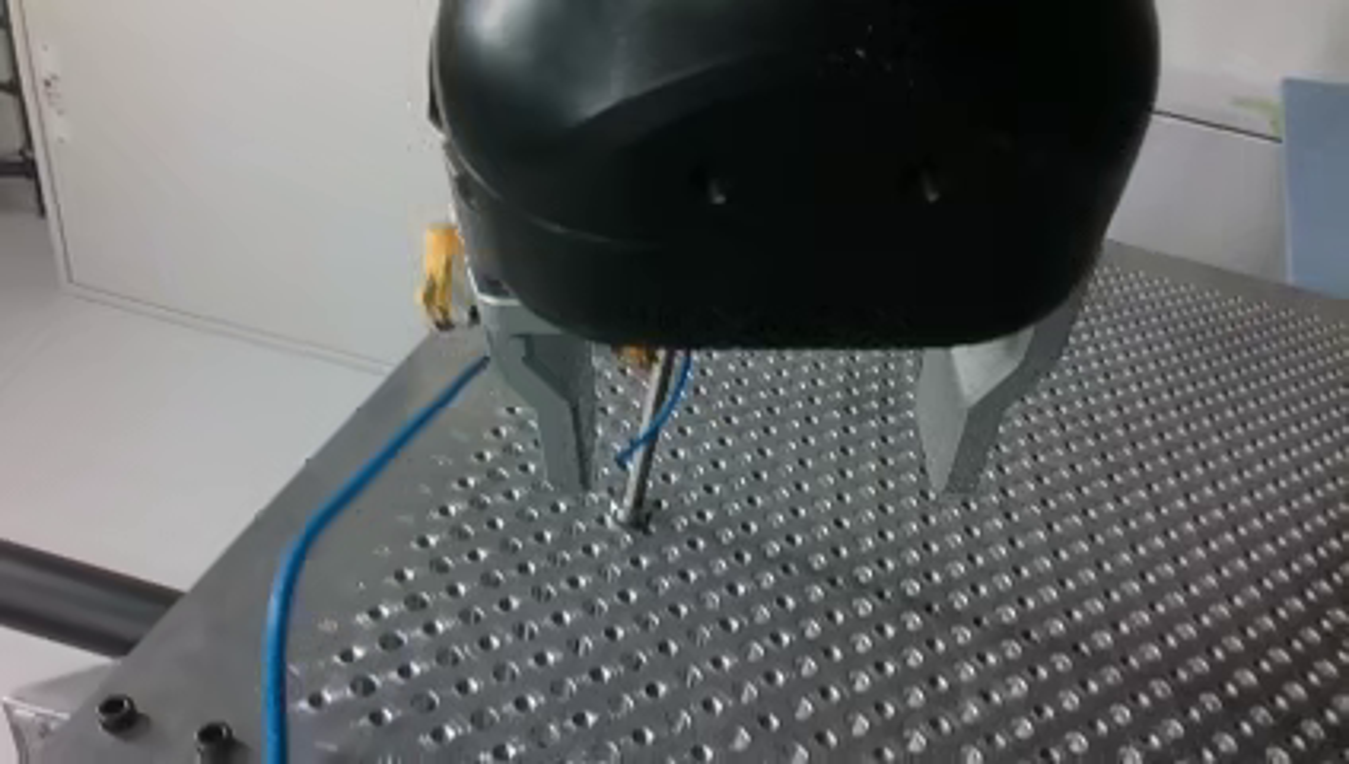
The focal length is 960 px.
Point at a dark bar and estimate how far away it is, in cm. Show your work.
Pixel: (71, 603)
Endpoints: (69, 645), (90, 569)
Span in pixels = sqrt((90 - 69)**2 + (645 - 569)**2) = 79 px
True span ~ 2.8 cm
Depth = focal length * true span / span in pixels = 960 * 2.8 / 79 = 34.0 cm
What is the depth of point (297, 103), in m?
1.38
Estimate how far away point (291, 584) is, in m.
0.34
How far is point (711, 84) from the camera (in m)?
0.07
